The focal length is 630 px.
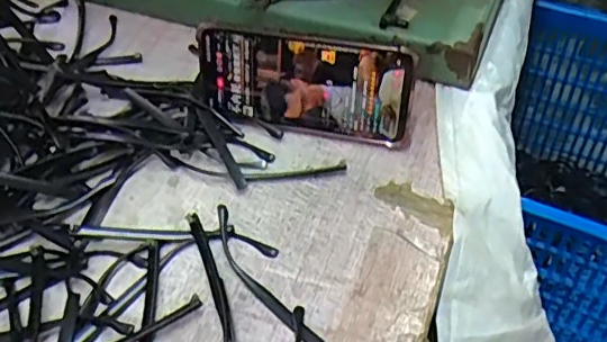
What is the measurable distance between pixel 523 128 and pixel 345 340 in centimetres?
117.5

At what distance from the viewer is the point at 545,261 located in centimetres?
94.8

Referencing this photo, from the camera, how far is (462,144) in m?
0.475

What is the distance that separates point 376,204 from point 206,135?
13.9cm

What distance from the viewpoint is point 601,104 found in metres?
1.408

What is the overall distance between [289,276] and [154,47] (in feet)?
0.915

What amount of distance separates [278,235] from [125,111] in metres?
0.181

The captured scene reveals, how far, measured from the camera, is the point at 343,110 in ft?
1.563

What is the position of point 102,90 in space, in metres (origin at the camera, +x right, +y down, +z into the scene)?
(-0.171, -0.068, 0.539)

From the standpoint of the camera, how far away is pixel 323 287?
1.348 feet

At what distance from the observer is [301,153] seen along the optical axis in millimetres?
488

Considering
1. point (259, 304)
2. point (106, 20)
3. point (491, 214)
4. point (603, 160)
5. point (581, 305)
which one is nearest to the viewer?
point (259, 304)

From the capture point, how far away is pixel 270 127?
497 mm

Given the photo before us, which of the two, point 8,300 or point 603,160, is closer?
point 8,300

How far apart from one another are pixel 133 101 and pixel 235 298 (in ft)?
0.663

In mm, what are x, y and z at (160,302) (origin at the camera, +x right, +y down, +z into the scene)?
(-93, 85, 409)

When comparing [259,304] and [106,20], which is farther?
[106,20]

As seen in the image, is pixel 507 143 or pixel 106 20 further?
pixel 106 20

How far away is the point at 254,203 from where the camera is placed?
0.458 m

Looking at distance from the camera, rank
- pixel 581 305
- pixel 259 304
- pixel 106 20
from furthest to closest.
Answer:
pixel 581 305 → pixel 106 20 → pixel 259 304

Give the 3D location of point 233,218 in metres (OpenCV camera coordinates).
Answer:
(-0.050, 0.034, 0.450)

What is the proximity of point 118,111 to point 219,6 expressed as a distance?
129 millimetres

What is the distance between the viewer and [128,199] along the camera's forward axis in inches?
18.40
